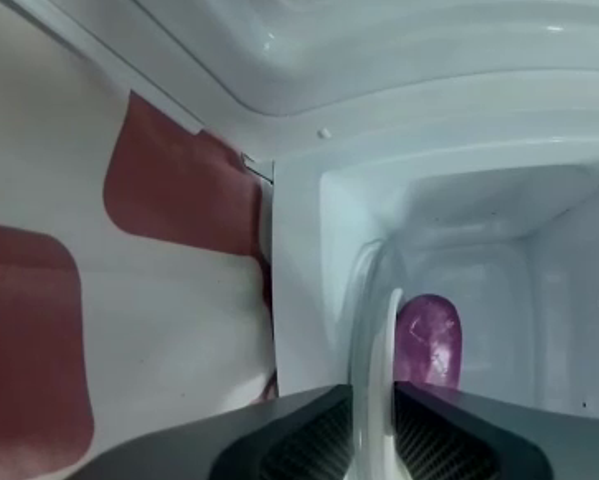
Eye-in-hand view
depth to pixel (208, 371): 10 cm
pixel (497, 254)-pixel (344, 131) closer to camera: pixel (344, 131)
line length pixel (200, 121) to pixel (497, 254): 34 cm
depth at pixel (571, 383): 13 cm
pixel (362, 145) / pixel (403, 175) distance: 3 cm
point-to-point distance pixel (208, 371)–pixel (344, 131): 11 cm
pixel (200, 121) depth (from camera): 9 cm
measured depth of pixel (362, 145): 10 cm
